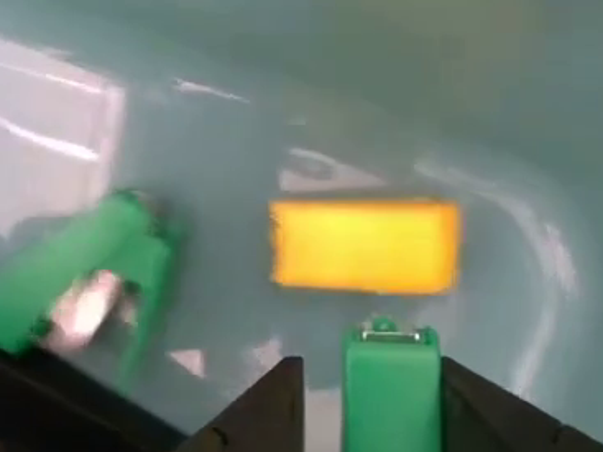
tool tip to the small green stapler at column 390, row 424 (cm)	2.0
